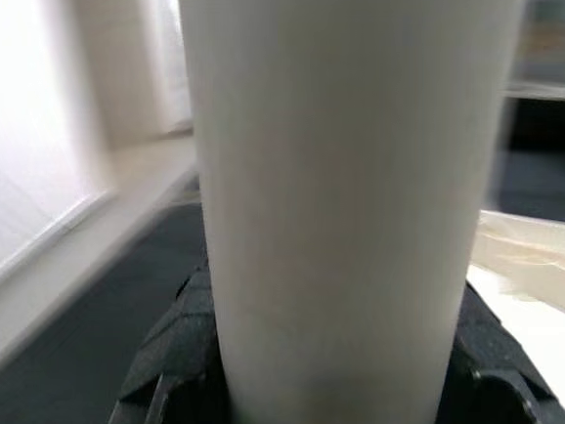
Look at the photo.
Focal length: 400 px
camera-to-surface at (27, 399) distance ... 27 cm
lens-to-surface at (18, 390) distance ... 27 cm
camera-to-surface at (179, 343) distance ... 6 cm
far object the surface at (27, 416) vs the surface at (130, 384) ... the surface at (27, 416)
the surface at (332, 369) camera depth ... 5 cm
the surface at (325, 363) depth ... 5 cm
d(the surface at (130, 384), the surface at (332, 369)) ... 3 cm
